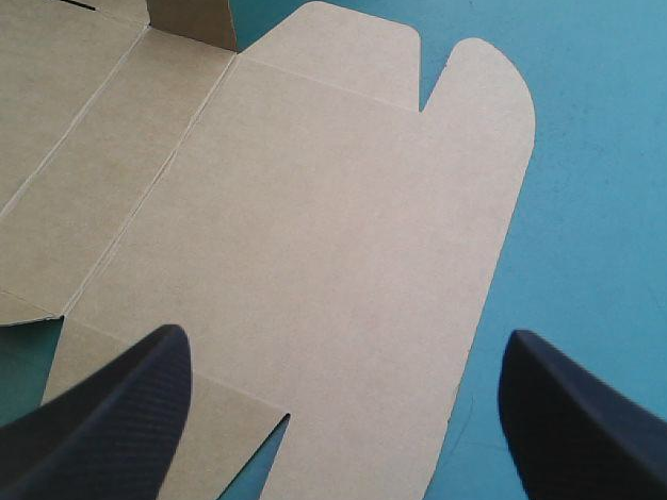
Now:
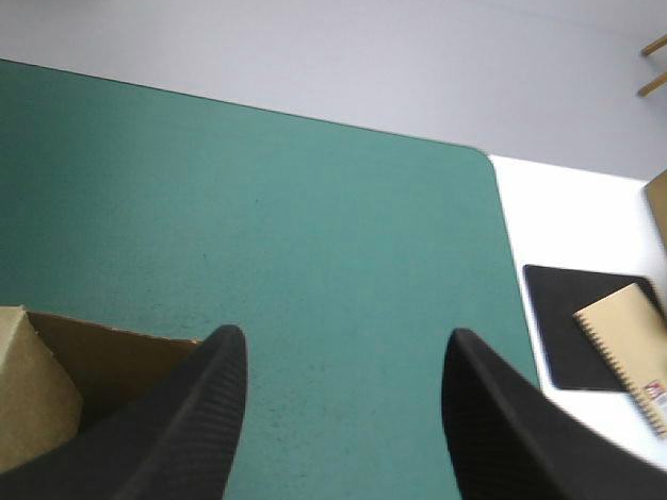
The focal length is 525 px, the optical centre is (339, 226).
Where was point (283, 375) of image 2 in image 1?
[555, 109]
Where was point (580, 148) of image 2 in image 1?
out of view
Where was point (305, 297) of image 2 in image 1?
[584, 48]
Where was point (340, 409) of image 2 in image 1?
[617, 148]
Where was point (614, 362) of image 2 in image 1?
out of view
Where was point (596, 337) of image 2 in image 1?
out of view
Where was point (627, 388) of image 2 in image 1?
out of view
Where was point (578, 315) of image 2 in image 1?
out of view
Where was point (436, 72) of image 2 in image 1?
out of view
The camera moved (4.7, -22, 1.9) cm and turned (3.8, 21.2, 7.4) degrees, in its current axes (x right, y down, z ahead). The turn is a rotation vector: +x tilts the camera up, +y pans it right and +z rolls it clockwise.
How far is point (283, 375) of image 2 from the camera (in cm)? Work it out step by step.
Match in image 1: (555, 109)
Lens distortion: small
Without the rotation = (555, 109) rotated by (-3.8, -21.2, -7.4) degrees = (336, 140)
Shift in y = 140 - 375 = -235 px
Pixels from centre = 140 - 226 = -86 px
Depth = (focal length × move down - pixels from centre × move ahead) / shift = (525 × (-22) - (-86) × 1.9) / (-235) = (-11550 - (-163.4)) / (-235) = -11386.6 / (-235) = 48.5 cm
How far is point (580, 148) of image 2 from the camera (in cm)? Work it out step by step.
Match in image 1: out of view, so can't triangulate
Depth ≈ 178.9 cm
